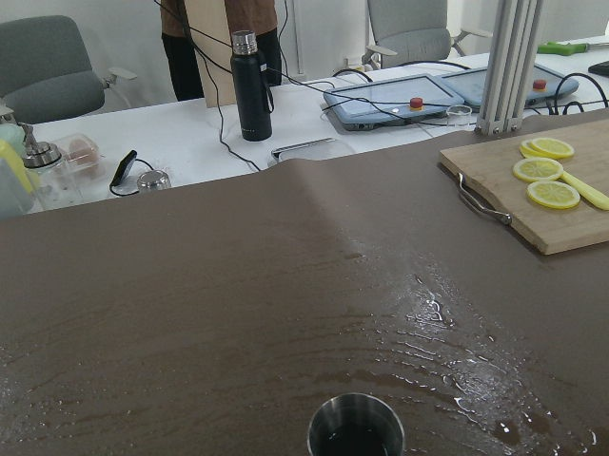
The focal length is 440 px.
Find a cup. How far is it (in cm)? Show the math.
Position in the image: (354, 425)
Endpoints: (309, 424), (401, 424)
Span in pixels = 401 - 309 = 92 px
Physical span ≈ 4.6 cm
Depth = focal length × physical span / span in pixels = 440 × 4.6 / 92 = 22.0 cm
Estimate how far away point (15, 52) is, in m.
1.843
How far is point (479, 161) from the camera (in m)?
0.621
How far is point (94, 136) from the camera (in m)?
1.102
